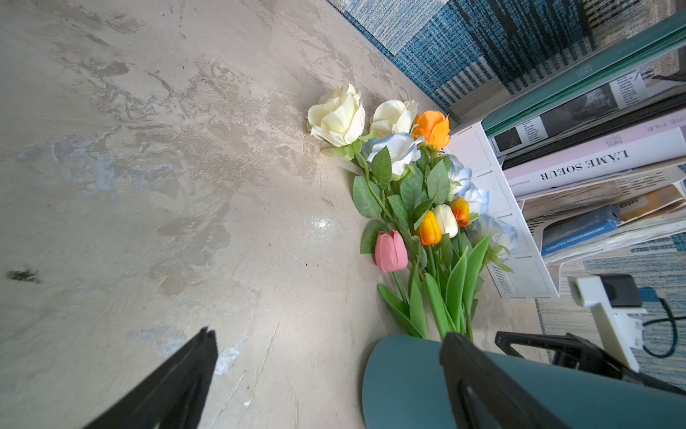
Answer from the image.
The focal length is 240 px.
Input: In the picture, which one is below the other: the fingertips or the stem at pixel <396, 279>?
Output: The fingertips.
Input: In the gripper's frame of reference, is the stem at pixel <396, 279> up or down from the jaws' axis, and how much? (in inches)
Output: Down 4.7 inches.
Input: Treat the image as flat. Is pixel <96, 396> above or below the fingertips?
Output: Below.
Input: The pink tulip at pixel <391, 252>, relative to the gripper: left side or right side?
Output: Right.
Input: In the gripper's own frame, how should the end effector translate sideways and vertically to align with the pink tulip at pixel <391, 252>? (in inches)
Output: Right 2.6 inches, down 2.9 inches.
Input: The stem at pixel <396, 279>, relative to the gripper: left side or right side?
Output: Right.
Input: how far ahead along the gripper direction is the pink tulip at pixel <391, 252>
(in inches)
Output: 6.2 inches.
